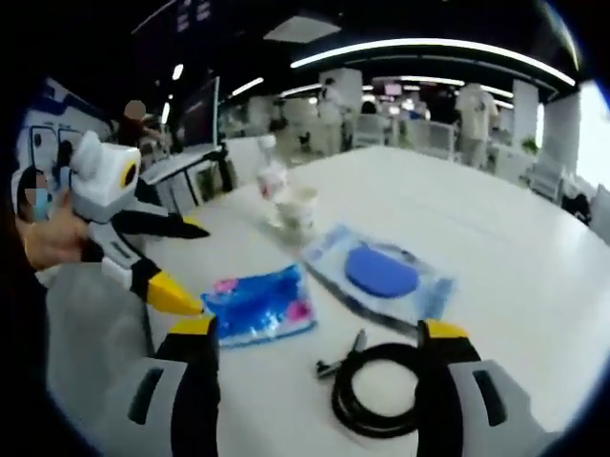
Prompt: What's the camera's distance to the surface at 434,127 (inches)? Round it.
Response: Around 67 inches

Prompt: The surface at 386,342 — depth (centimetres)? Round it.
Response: Around 19 centimetres

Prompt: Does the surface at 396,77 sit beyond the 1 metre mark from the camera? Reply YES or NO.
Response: YES

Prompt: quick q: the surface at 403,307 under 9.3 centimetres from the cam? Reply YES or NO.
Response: NO

